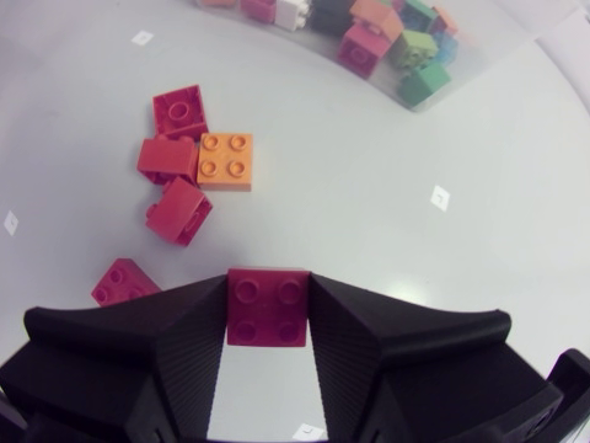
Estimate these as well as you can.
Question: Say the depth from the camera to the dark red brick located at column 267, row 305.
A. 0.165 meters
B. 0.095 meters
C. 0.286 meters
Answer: B. 0.095 meters

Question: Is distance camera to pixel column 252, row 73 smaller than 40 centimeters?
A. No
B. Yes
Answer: B. Yes

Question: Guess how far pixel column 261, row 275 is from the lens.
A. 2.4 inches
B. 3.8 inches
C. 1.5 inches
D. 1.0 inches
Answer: B. 3.8 inches

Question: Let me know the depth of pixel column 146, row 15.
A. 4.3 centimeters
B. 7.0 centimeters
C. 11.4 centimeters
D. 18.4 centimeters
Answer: D. 18.4 centimeters

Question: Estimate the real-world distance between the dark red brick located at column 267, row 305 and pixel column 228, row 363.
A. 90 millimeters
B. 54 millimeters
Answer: A. 90 millimeters

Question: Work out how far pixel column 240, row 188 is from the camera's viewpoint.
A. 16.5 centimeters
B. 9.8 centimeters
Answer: A. 16.5 centimeters

